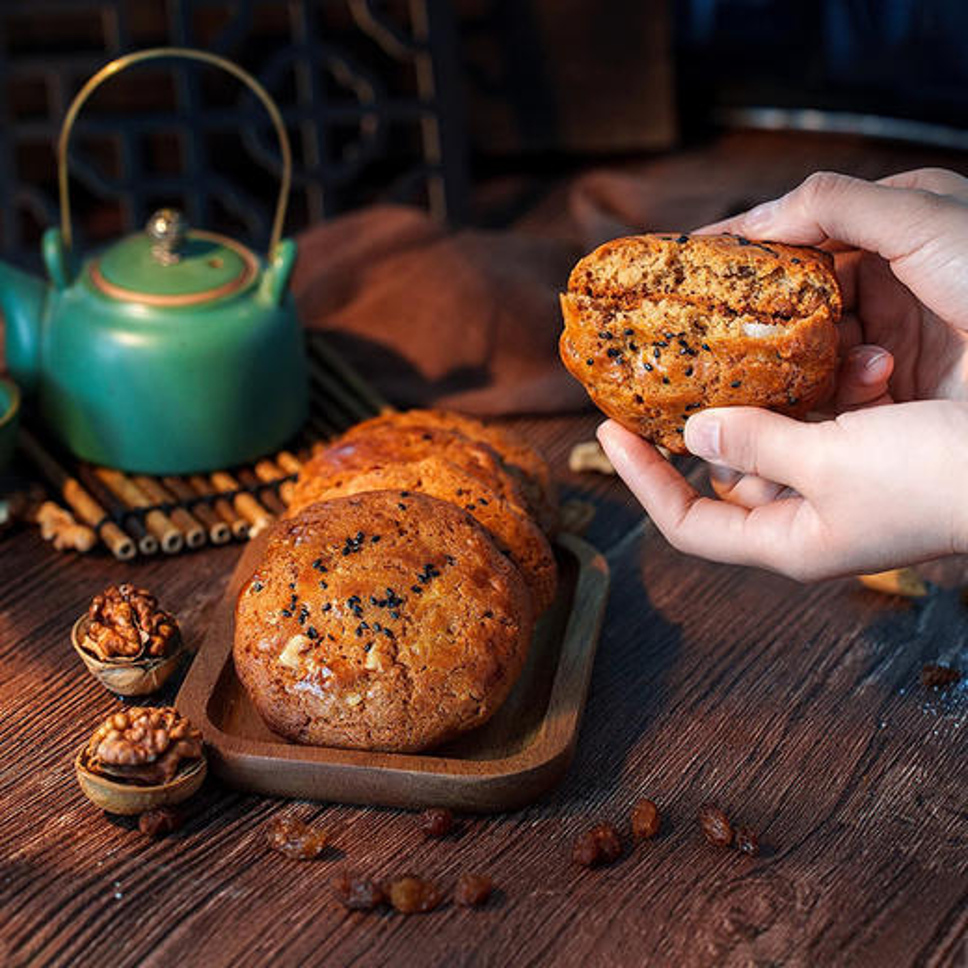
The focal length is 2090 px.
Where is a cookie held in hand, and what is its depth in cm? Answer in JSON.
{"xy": [699, 328], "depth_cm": 65.4}
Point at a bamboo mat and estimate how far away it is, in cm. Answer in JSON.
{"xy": [209, 494], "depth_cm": 81.4}
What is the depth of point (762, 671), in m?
0.72
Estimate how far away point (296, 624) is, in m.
0.66
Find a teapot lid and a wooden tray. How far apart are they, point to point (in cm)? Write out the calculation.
Teapot lid: at (174, 265), depth ≈ 81.3 cm
Wooden tray: at (451, 766), depth ≈ 64.5 cm
Gap across the image ≈ 20.4 cm
Depth gap = 81.3 − 64.5 = 16.8 cm
Straight-line distance = √(gap across the image² + depth gap²) = √(20.4² + 16.8²) = 26.4 cm
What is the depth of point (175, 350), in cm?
79.7
